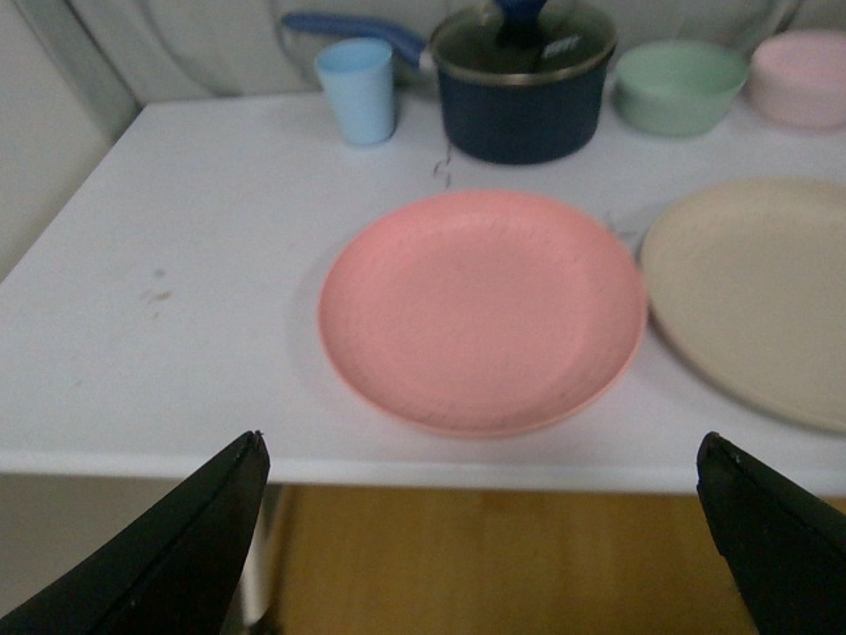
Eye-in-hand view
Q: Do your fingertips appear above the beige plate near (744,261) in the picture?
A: no
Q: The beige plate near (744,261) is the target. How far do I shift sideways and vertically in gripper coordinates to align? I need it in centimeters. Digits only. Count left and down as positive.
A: (-23.6, 8.7)
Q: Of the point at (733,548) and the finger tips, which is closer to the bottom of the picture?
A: the point at (733,548)
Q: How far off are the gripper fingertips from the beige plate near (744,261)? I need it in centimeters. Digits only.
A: 38.4
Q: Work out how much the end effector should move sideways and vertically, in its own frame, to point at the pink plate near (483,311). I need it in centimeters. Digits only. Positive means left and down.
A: (-3.8, 12.5)
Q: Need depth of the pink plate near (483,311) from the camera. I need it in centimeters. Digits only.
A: 40.6
